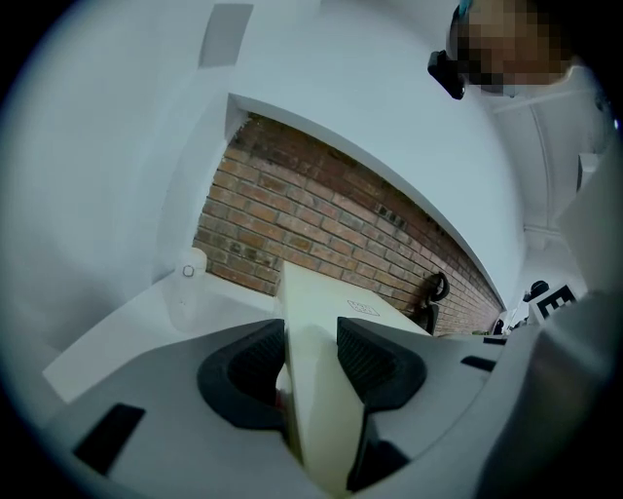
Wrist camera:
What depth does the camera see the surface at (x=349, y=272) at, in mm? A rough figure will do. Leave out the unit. 702
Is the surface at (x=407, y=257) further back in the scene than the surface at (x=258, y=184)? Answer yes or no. Yes.
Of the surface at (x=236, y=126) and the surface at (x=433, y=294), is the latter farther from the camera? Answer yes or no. Yes.
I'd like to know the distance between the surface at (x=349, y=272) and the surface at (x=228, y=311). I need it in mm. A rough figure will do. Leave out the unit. 549
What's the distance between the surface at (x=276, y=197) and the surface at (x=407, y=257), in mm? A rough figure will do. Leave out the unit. 765
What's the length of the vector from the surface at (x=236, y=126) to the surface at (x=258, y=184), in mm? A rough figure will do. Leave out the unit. 278
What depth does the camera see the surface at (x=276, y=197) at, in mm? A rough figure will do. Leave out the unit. 573
